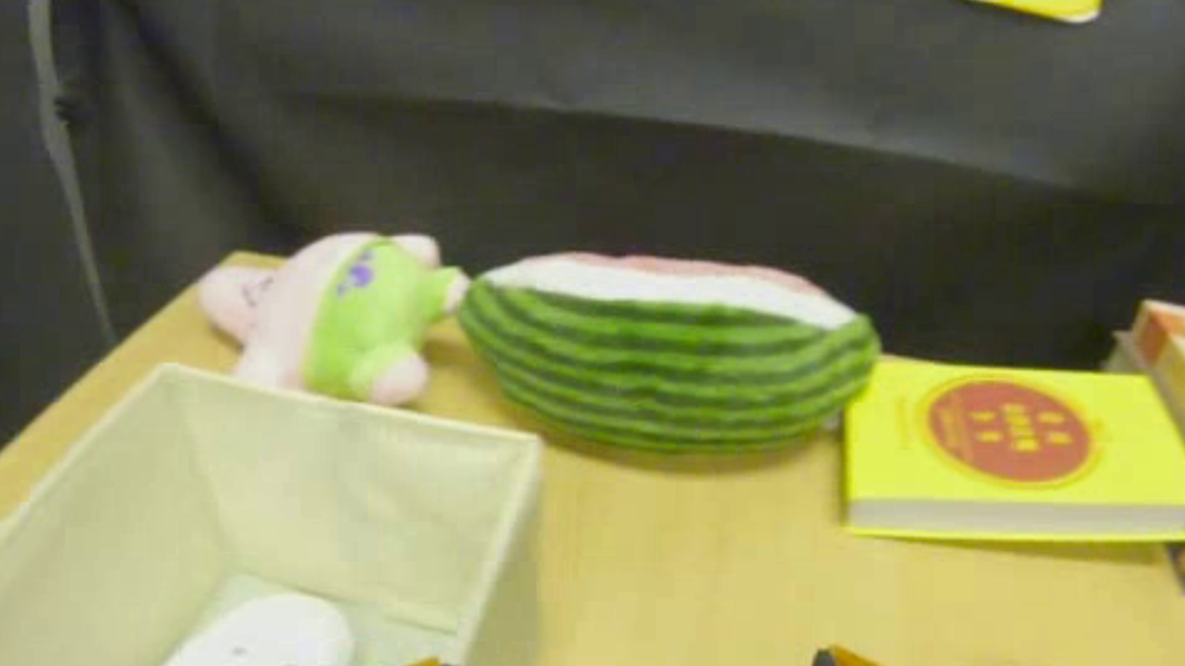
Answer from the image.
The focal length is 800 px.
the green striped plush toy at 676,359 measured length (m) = 0.279
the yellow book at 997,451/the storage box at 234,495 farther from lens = yellow book
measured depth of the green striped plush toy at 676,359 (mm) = 498
